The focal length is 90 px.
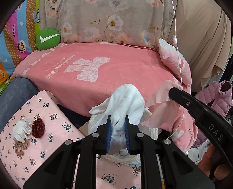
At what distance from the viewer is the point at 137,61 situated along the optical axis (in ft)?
1.861

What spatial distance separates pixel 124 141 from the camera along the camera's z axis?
0.356 feet

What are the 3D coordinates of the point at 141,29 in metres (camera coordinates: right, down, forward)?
(0.215, -0.611, 0.648)

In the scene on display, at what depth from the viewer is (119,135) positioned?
10.9cm

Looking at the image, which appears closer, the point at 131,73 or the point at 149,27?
the point at 131,73

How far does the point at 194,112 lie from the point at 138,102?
77 millimetres

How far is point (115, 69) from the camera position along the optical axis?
48.1 centimetres

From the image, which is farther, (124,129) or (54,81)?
(54,81)

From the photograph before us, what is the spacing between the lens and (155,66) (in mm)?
552

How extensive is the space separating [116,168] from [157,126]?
0.605ft

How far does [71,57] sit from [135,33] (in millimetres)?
607

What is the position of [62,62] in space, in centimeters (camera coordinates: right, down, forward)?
(-37.3, -21.9, 48.7)

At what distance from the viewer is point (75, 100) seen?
424mm

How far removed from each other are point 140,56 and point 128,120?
65.6cm

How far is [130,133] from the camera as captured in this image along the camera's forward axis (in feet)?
0.262

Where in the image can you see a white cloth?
(21, 131)

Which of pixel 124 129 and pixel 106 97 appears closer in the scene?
pixel 124 129

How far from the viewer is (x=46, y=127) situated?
245mm
